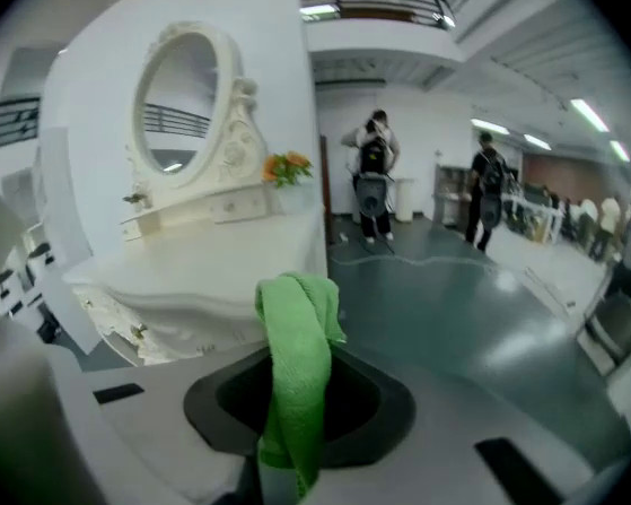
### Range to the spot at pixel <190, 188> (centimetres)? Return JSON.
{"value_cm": 49.0}

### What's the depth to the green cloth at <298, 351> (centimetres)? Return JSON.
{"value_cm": 7.6}

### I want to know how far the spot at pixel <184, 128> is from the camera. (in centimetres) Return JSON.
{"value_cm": 43.3}

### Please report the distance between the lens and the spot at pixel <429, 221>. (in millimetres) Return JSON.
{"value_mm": 2642}

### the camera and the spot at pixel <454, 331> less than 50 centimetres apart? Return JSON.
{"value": false}

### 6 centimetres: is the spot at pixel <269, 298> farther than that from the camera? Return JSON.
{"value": true}

